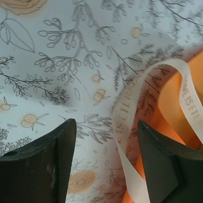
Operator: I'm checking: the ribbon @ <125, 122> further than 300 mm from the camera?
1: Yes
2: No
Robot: 2: No
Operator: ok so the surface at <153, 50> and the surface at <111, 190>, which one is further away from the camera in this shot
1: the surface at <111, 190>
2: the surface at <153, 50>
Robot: 1: the surface at <111, 190>
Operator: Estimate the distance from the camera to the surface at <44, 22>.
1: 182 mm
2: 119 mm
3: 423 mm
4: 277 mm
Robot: 2: 119 mm
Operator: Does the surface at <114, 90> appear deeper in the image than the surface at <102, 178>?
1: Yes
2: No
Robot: 2: No
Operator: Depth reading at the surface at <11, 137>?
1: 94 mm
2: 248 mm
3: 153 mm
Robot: 3: 153 mm
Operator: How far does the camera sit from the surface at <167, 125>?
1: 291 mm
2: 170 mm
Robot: 2: 170 mm
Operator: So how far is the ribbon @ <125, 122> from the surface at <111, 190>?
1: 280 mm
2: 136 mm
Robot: 2: 136 mm
